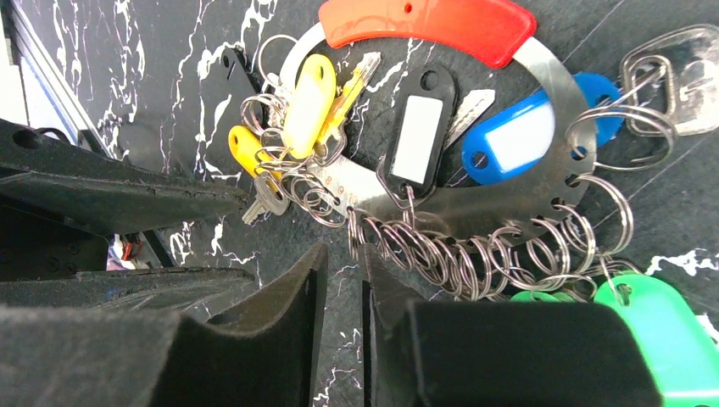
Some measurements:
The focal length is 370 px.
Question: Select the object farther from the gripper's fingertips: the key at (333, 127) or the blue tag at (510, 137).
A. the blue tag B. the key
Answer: A. the blue tag

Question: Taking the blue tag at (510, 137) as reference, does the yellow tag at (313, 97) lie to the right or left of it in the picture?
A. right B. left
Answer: B. left

